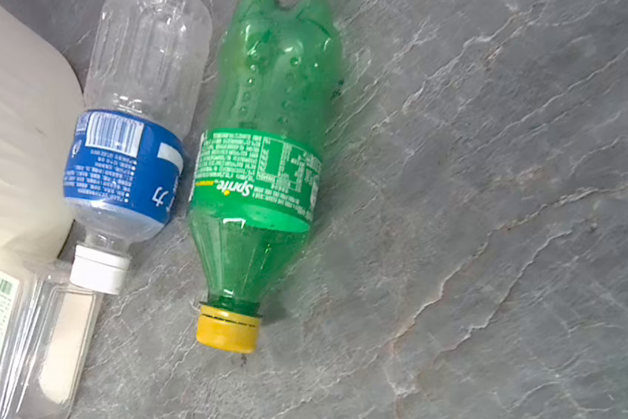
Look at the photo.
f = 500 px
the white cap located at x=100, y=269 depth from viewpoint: 28 cm.
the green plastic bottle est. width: 6 cm.
